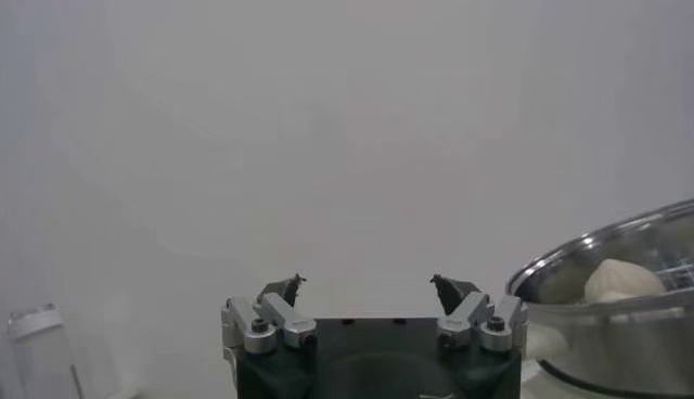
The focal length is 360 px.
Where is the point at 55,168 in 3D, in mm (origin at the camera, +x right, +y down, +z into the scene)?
(-554, -61, 668)

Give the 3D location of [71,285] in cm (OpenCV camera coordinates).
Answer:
(-52.2, 15.9, 66.3)

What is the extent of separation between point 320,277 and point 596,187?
54.4 centimetres

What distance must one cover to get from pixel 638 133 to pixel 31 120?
1140 millimetres

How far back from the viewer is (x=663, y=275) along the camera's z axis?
42.1 cm

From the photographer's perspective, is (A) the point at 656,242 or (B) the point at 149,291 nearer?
(A) the point at 656,242

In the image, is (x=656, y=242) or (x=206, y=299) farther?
(x=206, y=299)

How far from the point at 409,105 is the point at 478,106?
130 millimetres

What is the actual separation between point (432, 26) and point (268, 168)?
41.0 cm

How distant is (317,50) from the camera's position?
2.204 feet

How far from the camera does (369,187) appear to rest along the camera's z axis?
66.9cm

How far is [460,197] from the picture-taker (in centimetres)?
66.8

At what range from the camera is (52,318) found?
0.606 metres

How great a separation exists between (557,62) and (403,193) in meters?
0.378

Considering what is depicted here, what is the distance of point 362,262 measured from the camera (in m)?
0.666

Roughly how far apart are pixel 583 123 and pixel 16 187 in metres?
1.072

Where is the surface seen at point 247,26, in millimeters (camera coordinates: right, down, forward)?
(-191, -329, 671)

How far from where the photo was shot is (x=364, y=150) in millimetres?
669

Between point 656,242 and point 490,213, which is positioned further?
point 490,213

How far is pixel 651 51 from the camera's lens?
651 mm

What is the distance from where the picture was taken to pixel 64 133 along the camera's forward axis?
2.196ft
